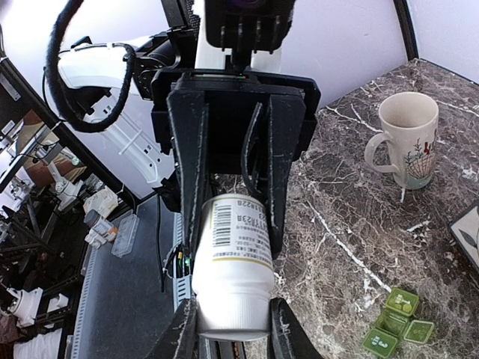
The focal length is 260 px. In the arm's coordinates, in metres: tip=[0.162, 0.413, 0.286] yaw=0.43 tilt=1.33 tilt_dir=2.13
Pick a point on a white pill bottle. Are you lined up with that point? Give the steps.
White pill bottle: pixel (233, 277)
Spot straight below the gripper: (233, 310)
Gap right in the image: about 0.010 m
Gap up in the image: about 0.005 m
Image right, in the arm's axes = (cos(yaw), sin(yaw)) = (cos(0.43), sin(0.43)) = (0.909, 0.417)
Image up, in the arm's axes = (-sin(yaw), cos(yaw)) = (-0.417, 0.909)
Move = gap right * image right + gap up * image up = 0.010 * (0.909, 0.417) + 0.005 * (-0.417, 0.909) = (0.007, 0.009) m
Target = tip + move = (0.162, 0.413) + (0.007, 0.009) = (0.169, 0.422) m
Distance to move = sqrt(0.007^2 + 0.009^2) = 0.011 m
Lined up (within 0.02 m)? 0.011 < 0.02, so yes
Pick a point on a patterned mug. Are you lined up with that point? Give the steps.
Patterned mug: pixel (408, 114)
Spot straight below the gripper: (233, 310)
Gap right in the image: about 0.221 m
Gap up in the image: about 0.274 m
Image right, in the arm's axes = (cos(yaw), sin(yaw)) = (cos(0.43), sin(0.43)) = (0.909, 0.417)
Image up, in the arm's axes = (-sin(yaw), cos(yaw)) = (-0.417, 0.909)
Move = gap right * image right + gap up * image up = 0.221 * (0.909, 0.417) + 0.274 * (-0.417, 0.909) = (0.087, 0.341) m
Target = tip + move = (0.162, 0.413) + (0.087, 0.341) = (0.249, 0.754) m
Distance to move = sqrt(0.087^2 + 0.341^2) = 0.352 m
Lined up (within 0.02 m)? 0.352 >= 0.02, so no
